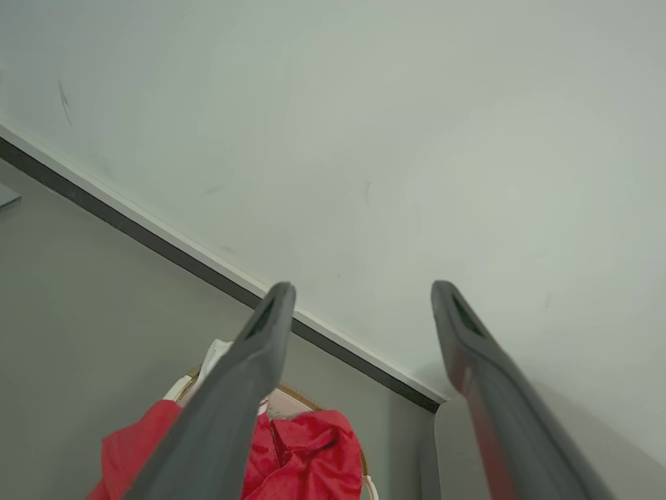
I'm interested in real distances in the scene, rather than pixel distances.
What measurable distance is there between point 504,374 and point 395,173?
52.4 cm

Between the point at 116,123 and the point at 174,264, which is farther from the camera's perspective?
the point at 174,264

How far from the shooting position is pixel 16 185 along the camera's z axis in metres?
0.62

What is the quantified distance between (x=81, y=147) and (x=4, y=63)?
0.521 feet

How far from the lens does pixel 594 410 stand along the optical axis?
2.619 ft

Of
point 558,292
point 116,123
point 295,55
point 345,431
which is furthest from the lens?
point 558,292

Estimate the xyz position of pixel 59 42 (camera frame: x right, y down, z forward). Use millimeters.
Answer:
(-413, -314, 527)

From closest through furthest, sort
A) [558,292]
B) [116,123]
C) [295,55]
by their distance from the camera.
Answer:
[295,55] → [116,123] → [558,292]

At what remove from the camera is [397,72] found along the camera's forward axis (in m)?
0.49

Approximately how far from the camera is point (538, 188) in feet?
1.79

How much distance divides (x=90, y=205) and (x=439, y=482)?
33.08 inches

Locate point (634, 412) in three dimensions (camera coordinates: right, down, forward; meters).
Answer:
(0.796, 0.430, 0.799)

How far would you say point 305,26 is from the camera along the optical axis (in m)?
0.48

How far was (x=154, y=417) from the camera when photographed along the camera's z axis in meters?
0.34

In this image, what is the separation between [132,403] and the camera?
1.618 feet

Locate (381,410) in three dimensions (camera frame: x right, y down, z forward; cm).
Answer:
(11.5, 38.1, 78.0)

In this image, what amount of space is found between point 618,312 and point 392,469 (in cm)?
57.6

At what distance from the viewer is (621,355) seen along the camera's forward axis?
0.70m

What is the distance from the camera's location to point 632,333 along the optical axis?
0.67 metres

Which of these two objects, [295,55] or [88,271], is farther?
[88,271]

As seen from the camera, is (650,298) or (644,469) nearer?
(644,469)

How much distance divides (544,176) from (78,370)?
766 millimetres

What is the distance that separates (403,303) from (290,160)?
1.201ft
